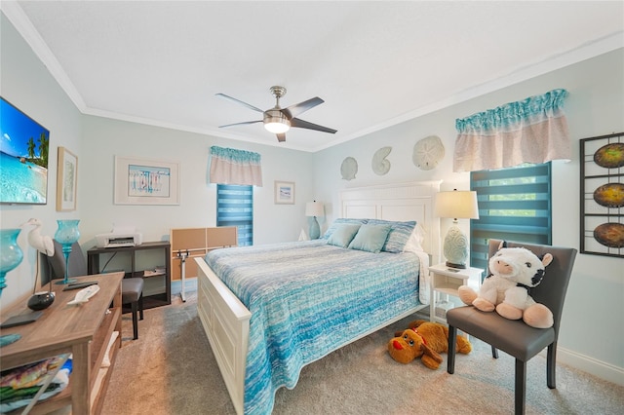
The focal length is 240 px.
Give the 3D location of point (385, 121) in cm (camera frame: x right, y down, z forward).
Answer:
(110, -129, 356)

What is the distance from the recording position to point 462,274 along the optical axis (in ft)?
7.61

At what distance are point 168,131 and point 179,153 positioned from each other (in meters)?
0.36

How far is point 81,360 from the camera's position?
43.6 inches

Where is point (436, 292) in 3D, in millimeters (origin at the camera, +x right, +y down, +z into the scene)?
(1420, 975, 2723)

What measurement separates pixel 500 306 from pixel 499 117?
183cm

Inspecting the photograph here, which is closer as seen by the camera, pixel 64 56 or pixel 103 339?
pixel 103 339

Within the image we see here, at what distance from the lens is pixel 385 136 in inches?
143

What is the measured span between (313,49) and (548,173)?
94.1 inches

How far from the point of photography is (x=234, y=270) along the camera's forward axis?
2070 millimetres

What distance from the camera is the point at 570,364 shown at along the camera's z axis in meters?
1.99

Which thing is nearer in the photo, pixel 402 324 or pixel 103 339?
pixel 103 339

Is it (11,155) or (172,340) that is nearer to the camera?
(11,155)

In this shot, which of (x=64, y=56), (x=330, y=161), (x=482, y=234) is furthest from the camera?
(x=330, y=161)

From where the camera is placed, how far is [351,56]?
6.81 ft

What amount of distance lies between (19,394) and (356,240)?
2.74 metres

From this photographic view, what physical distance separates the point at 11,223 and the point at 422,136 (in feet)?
12.7

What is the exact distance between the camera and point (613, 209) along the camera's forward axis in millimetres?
1806

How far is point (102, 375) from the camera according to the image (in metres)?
1.63

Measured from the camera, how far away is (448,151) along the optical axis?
2875mm

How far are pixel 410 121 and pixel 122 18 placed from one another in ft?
10.3

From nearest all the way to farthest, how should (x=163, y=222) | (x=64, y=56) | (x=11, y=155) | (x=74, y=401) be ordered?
(x=74, y=401) → (x=11, y=155) → (x=64, y=56) → (x=163, y=222)

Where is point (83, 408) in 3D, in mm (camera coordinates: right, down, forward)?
(-1090, 960, 1136)
